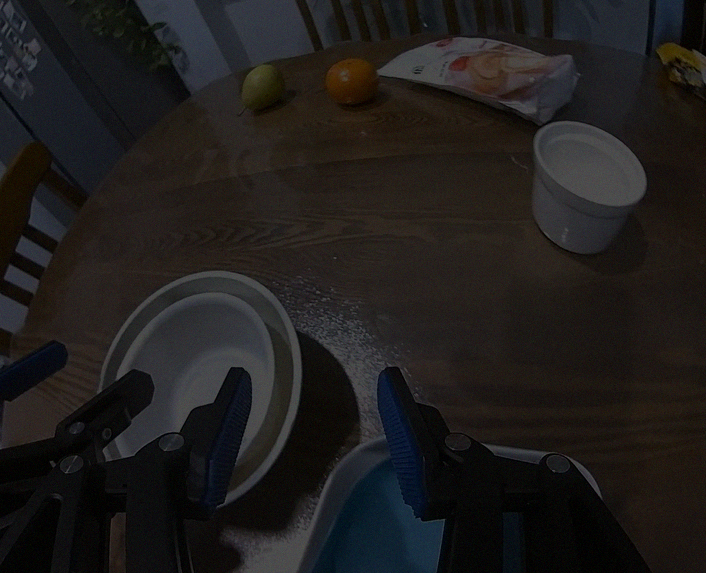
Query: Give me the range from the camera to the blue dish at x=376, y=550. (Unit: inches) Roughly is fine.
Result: 5
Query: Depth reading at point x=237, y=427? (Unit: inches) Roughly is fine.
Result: 4
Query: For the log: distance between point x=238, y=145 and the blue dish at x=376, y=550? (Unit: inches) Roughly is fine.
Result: 16
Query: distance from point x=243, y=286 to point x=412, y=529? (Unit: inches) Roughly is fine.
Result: 6
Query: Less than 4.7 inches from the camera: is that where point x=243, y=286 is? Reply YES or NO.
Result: NO
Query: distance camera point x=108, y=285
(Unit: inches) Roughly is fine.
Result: 12
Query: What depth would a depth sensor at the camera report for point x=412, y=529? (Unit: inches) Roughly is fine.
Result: 6
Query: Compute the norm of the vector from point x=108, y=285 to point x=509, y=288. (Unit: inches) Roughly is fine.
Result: 15
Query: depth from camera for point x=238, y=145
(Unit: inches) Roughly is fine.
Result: 15
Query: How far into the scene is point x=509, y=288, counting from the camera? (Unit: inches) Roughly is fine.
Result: 9
